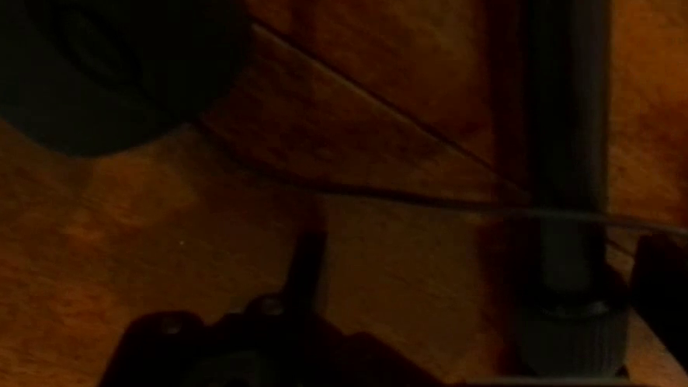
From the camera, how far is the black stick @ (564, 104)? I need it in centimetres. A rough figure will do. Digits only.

14

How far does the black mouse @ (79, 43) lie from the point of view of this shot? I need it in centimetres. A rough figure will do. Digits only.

11

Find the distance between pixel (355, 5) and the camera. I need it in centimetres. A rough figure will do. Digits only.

14

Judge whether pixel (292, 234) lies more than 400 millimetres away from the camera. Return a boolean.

false

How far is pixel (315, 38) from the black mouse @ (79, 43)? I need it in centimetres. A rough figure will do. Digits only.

5

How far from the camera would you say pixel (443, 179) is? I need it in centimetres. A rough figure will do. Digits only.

16

